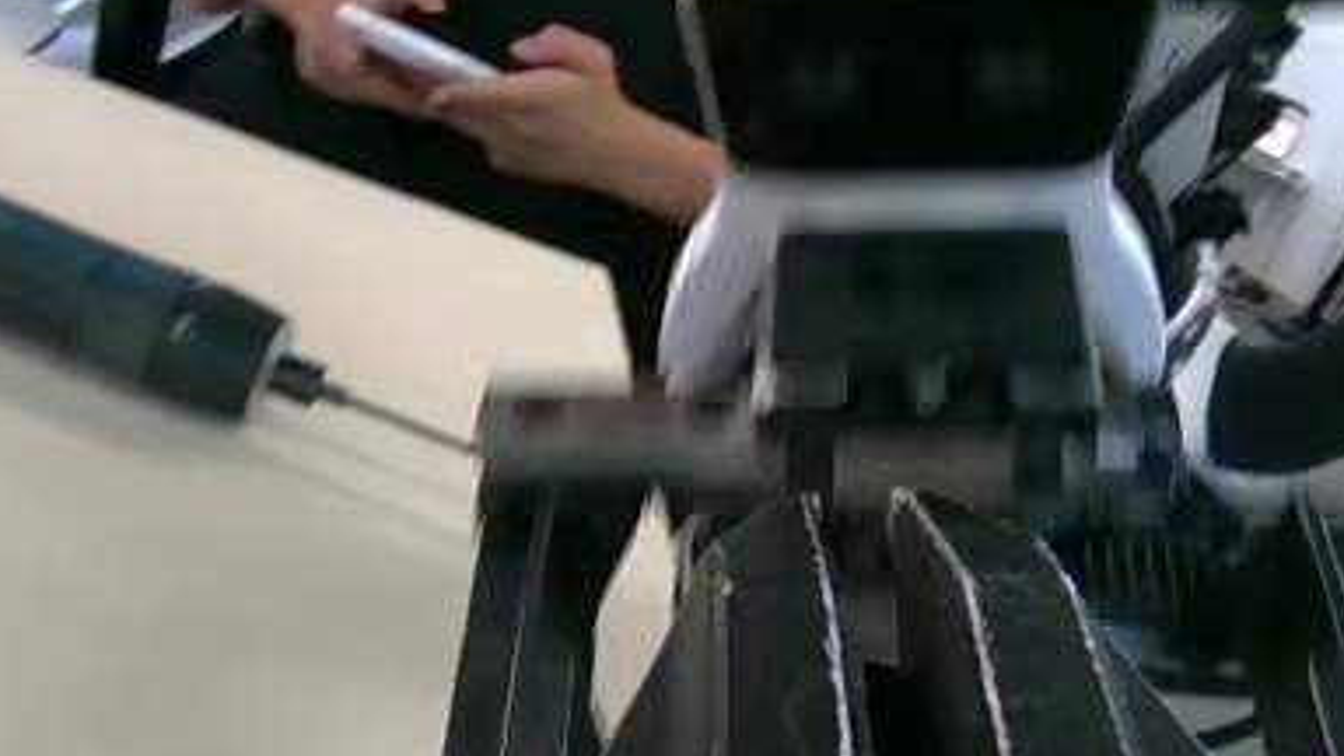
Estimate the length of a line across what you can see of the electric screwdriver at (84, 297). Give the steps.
Actual span ≈ 3.8 cm
Edge pixels: (63, 351), (108, 241)
Span in pixels = √((108 − 63)² + (351 − 241)²) = 119 px
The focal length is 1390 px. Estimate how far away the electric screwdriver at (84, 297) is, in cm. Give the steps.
Distance = focal length × actual span ÷ span in pixels = 1390 × 3.8 ÷ 119 = 44.4 cm
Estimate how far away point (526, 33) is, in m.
0.907
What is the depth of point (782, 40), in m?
0.124
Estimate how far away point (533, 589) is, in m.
0.132
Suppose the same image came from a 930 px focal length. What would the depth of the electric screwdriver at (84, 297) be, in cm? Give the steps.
Distance = focal length × actual span ÷ span in pixels = 930 × 3.8 ÷ 119 = 29.7 cm
